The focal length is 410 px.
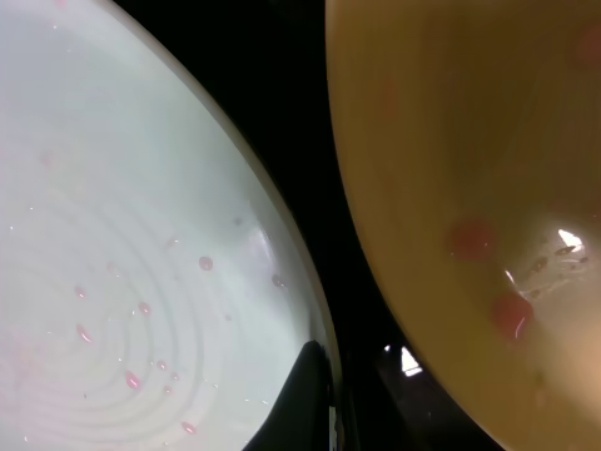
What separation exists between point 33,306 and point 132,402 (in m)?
0.038

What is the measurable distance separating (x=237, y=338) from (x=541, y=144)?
79mm

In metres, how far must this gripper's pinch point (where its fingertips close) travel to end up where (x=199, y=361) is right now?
0.033

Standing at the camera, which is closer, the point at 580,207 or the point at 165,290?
the point at 580,207

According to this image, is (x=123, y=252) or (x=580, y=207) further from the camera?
(x=123, y=252)

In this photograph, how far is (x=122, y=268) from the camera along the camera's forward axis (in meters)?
0.100

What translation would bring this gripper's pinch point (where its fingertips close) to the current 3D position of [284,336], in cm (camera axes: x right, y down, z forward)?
(-0.9, -0.8, 0.2)

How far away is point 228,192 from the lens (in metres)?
0.087

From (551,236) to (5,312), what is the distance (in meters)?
0.137

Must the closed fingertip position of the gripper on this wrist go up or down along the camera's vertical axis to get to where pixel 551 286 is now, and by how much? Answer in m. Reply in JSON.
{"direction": "up", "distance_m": 0.022}

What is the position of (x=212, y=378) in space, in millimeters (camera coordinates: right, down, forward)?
(-23, 40, 108)

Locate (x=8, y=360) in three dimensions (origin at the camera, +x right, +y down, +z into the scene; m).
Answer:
(-0.085, 0.039, 0.123)

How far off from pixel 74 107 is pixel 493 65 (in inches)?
3.28

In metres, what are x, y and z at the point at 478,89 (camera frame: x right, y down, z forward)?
(0.031, -0.024, 0.069)

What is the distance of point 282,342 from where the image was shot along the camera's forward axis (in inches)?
3.86

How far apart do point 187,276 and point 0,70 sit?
0.193 ft

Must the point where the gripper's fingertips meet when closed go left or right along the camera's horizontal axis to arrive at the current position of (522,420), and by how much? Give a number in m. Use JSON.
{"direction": "right", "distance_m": 0.042}

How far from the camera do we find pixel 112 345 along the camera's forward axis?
111 millimetres

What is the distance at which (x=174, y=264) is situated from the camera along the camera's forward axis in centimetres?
9.7

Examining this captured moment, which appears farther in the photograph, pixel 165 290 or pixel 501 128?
pixel 165 290

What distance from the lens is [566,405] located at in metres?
0.084

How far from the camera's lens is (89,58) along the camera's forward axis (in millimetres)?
83

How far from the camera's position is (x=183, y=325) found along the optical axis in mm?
103

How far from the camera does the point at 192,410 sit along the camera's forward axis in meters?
0.114
